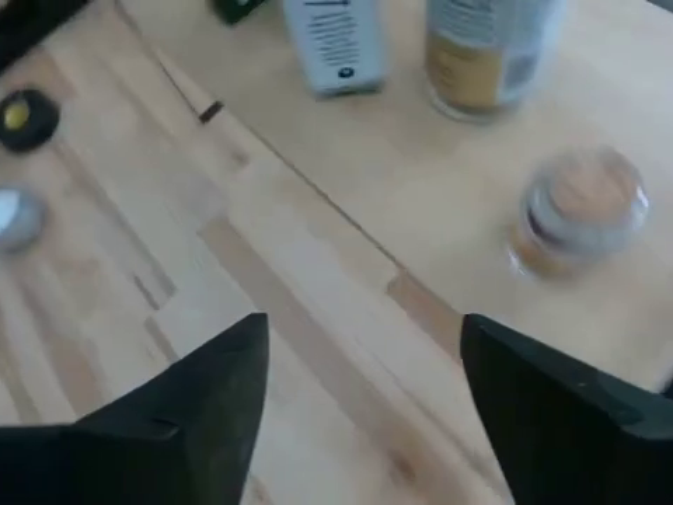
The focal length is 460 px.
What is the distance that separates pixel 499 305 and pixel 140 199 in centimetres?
34.3

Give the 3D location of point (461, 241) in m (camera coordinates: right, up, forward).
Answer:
(0.102, 0.008, 0.371)

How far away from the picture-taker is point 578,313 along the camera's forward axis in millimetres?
338

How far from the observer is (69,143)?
48.4cm

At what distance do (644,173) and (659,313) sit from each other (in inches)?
4.48

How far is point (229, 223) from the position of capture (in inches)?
16.32

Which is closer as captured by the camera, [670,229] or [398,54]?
[670,229]

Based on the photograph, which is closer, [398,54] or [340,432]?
[340,432]

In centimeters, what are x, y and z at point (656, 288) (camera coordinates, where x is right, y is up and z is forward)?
(23.4, -2.6, 33.4)

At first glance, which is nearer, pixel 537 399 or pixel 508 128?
pixel 537 399

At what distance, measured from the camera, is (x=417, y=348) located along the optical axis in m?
0.349

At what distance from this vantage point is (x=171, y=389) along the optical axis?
6.7cm

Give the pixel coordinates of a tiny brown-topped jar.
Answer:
[585, 211]

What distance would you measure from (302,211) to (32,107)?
33.7 cm

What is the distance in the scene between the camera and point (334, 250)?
0.388 metres

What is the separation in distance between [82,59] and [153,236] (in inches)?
10.49

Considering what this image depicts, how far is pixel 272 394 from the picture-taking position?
0.356 metres

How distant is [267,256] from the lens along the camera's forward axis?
397mm
